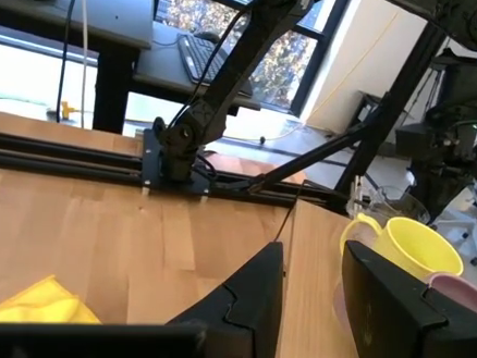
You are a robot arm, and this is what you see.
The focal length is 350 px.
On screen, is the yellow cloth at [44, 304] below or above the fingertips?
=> below
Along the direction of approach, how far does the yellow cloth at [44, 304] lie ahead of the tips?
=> 22.7 centimeters
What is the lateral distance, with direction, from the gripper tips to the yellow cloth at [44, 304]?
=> 27.5 centimeters to the left
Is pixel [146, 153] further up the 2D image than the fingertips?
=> yes
